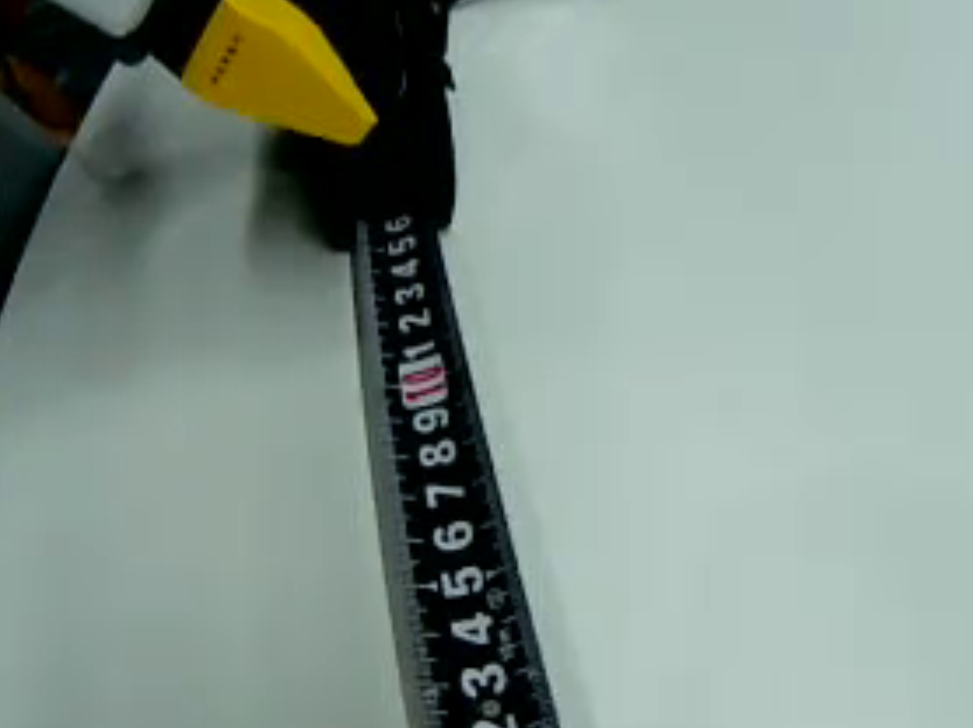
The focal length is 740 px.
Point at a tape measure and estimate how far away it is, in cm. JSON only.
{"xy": [484, 708], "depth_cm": 12.5}
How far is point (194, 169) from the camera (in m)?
0.243
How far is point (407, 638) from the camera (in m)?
0.144
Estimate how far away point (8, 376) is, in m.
0.196
